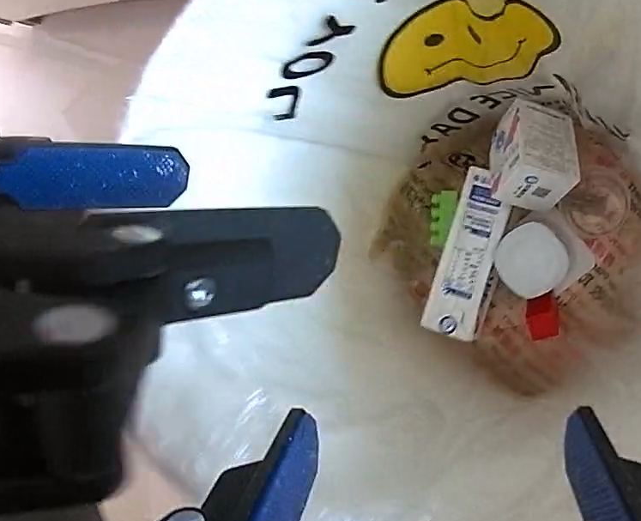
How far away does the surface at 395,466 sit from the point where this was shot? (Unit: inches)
Close to 8.5 in.
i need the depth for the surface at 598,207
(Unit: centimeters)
Maybe 32.9 cm.
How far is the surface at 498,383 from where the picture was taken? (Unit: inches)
Approximately 13.6 in.
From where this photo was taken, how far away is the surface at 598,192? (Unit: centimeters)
Close to 32.4 cm.
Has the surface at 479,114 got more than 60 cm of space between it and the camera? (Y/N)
N
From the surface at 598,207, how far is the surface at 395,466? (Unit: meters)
Best guess: 0.235 m.
